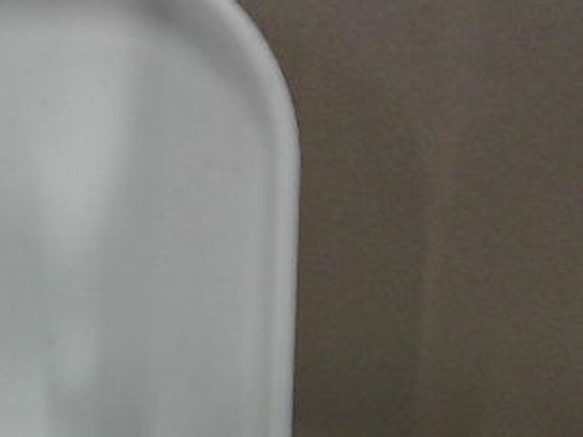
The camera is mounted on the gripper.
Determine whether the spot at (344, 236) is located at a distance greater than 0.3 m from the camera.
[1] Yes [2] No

2

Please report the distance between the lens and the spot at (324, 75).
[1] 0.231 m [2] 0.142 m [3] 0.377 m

2

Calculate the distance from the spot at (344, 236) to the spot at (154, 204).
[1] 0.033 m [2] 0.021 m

1

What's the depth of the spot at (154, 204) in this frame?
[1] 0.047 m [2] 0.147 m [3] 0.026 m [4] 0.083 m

2

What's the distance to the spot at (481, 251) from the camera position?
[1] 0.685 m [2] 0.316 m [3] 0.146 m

3

